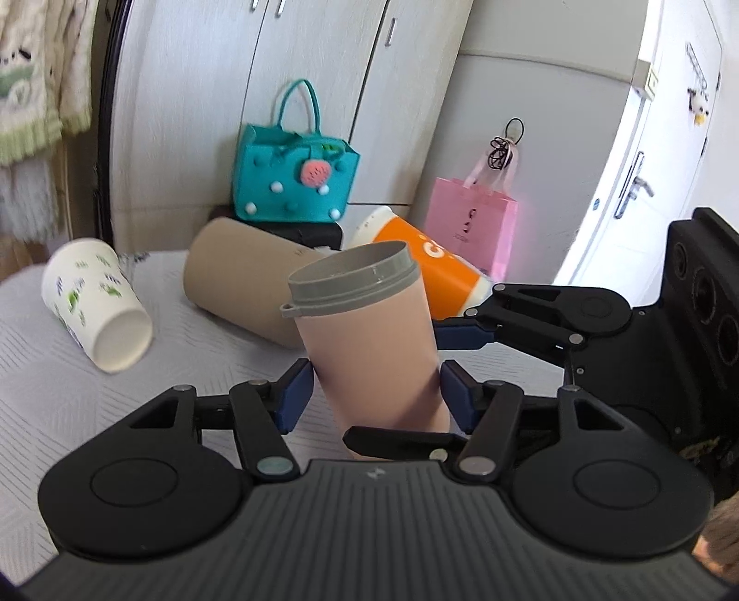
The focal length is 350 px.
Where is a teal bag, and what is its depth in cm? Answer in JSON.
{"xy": [288, 176], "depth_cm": 75.1}
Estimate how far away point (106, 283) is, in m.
0.171
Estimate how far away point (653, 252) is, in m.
1.096
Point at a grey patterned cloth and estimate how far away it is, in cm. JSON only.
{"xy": [206, 351], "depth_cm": 22.6}
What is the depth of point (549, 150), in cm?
81.7
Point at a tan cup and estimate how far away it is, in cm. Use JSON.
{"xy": [358, 305], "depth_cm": 12.8}
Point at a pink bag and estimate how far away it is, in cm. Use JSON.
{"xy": [470, 217], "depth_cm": 99.4}
